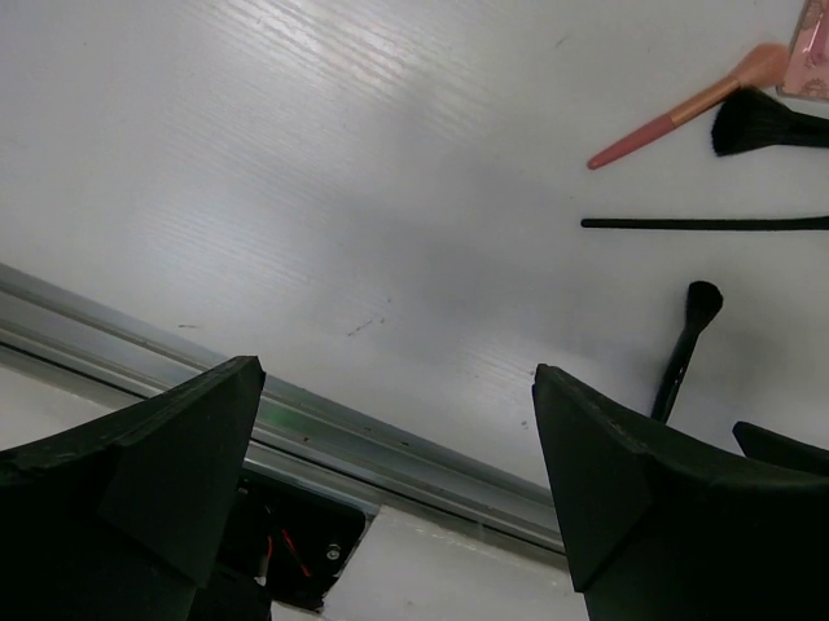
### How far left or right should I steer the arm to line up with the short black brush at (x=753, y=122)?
Estimate: 20.2 cm right.

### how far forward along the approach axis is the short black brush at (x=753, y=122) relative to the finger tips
About 19.3 cm.

